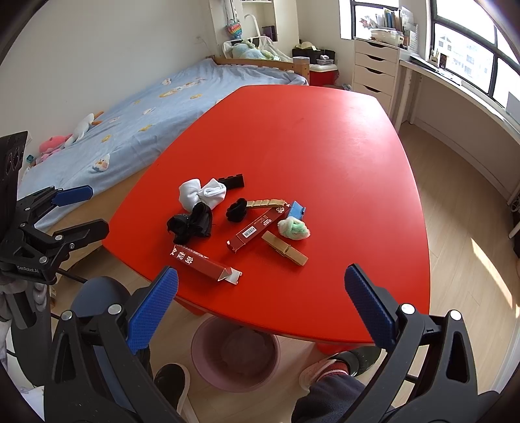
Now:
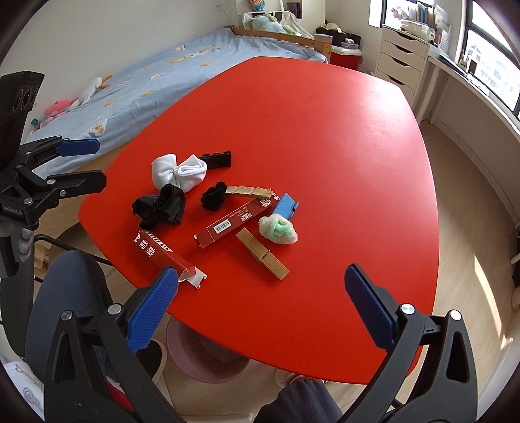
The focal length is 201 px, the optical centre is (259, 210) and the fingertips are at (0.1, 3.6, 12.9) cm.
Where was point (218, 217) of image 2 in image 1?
[244, 226]
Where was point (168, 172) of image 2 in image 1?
[195, 194]
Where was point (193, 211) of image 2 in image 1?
[222, 224]
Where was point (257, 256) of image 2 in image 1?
[281, 250]
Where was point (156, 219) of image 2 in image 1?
[189, 234]
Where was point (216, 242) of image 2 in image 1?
[246, 245]
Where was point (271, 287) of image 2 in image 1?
[295, 273]
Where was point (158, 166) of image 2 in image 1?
[186, 189]
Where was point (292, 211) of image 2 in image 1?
[301, 214]
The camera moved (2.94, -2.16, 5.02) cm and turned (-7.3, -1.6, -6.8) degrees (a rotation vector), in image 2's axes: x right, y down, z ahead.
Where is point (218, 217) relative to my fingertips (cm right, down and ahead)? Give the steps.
Match in image 1: (244, 226)
Lens distortion: small
Without the rotation = (244, 226) rotated by (7.3, 1.6, 6.8) degrees = (249, 199)
Disparity in x = 249 - 218 = 31 px
Pixels from centre = 249 - 259 = -10 px
Depth = (focal length · move right - pixels from centre · move ahead) / disparity = (201 · 2.94 - (-10) · 5.02) / 31 = (590.94 - (-50.2)) / 31 = 641.14 / 31 = 20.7 cm
Right of the camera = (x - centre x) · depth / focal length = (218 - 259) · 20.7 / 201 = -4.2 cm
Down from the camera = (y - centre y) · depth / focal length = (217 - 210) · 20.7 / 201 = 0.7 cm
From the fingertips = (right, down, depth) - fingertips = (-4.2, 0.7, 20.7) - (0.1, 3.6, 12.9) = (-4.3, -2.9, 7.8) cm
Between the fingers? no
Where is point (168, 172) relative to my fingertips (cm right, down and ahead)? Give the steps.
Match in image 1: (195, 194)
Lens distortion: too large to triangulate
Depth ≈ 21.0 cm
Right of the camera ≈ -10.4 cm
Down from the camera ≈ -4.3 cm
From the fingertips = (right, down, depth) - fingertips = (-10.4, -4.3, 21.0) - (0.1, 3.6, 12.9) = (-10.5, -7.9, 8.1) cm
Between the fingers? no
